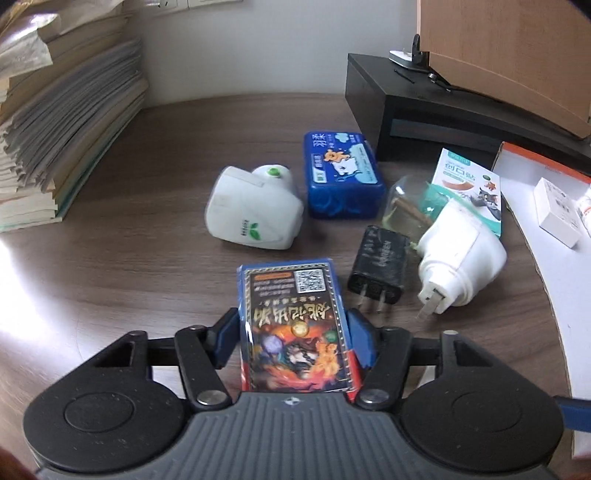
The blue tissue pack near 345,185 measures 0.059 m across.
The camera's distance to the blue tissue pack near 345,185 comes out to 0.194 m.
